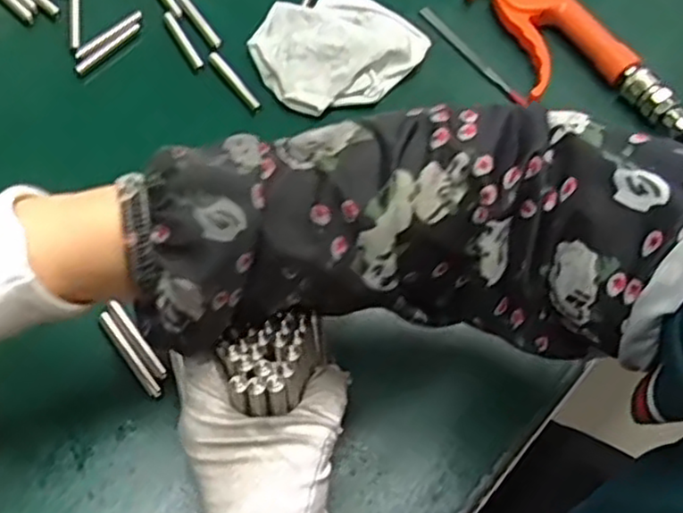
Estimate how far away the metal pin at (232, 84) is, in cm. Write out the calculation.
Endpoints: (209, 53), (259, 110)
Real size ≈ 5.2 cm
Size in pixels = sqrt((259 - 209)^2 + (110 - 53)^2) = 76 px
Focal length ≈ 710 px
Distance from the camera = focal length * real size / size in pixels = 710 * 5.2 / 76 = 48.6 cm
